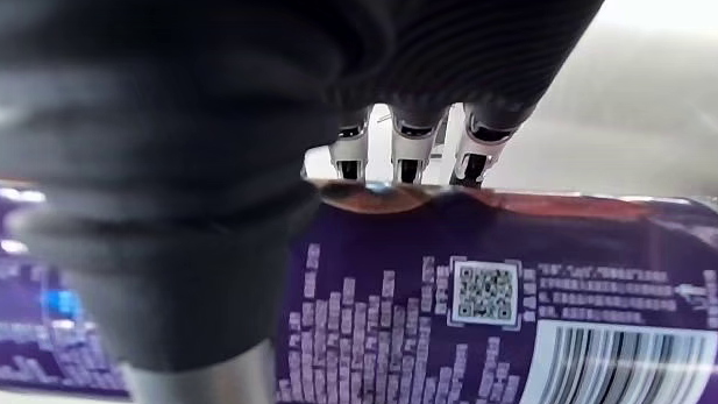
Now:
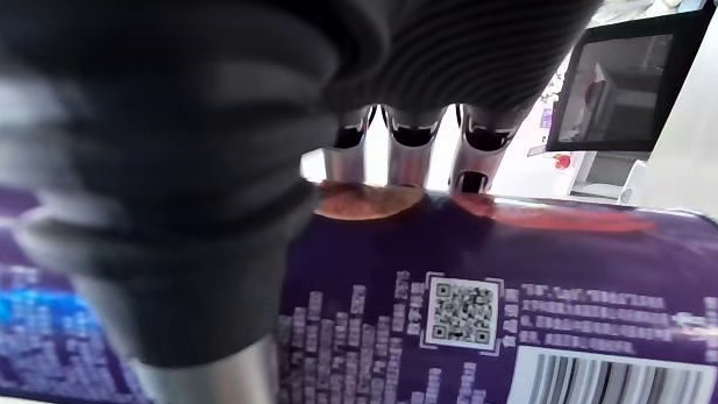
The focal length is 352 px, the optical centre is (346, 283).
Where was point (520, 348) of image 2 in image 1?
moved
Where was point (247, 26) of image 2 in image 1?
on the gripper
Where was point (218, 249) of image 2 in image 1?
on the gripper
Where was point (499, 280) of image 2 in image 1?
moved
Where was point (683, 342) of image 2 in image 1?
moved
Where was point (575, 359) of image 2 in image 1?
moved
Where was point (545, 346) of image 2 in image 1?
moved
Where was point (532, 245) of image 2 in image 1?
moved
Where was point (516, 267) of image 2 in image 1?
moved
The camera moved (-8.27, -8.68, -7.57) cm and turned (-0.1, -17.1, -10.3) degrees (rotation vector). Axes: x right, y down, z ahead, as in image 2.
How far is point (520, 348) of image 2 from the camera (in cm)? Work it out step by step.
Match in image 1: it moved, so can't triangulate
Depth ≈ 8.6 cm
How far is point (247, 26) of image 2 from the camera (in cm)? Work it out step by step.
Match in image 1: it moves with the camera, so can't triangulate
Depth ≈ 3.9 cm
